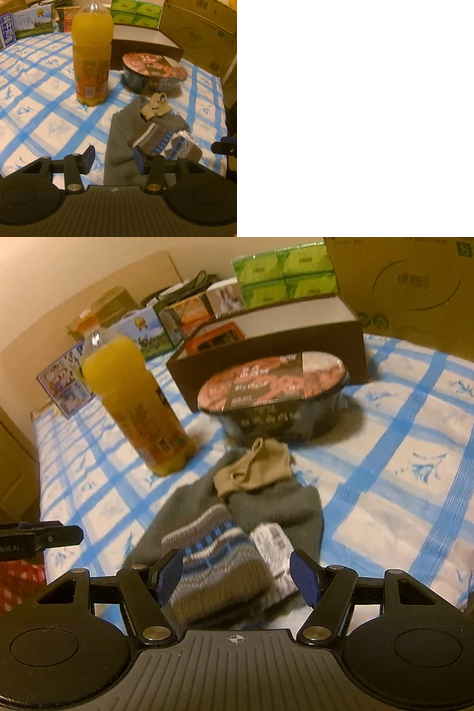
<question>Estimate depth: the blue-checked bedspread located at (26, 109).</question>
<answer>0.30 meters</answer>
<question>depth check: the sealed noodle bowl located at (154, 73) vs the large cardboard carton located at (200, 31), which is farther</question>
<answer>the large cardboard carton</answer>
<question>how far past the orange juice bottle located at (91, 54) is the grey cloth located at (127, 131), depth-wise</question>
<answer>0.07 meters</answer>
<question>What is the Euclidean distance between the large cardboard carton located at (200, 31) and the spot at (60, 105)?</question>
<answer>0.68 meters</answer>
